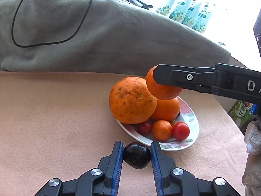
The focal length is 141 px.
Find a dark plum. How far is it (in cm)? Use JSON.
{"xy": [137, 157], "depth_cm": 11.0}
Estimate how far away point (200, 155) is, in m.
0.247
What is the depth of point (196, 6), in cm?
42.1
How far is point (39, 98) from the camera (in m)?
0.223
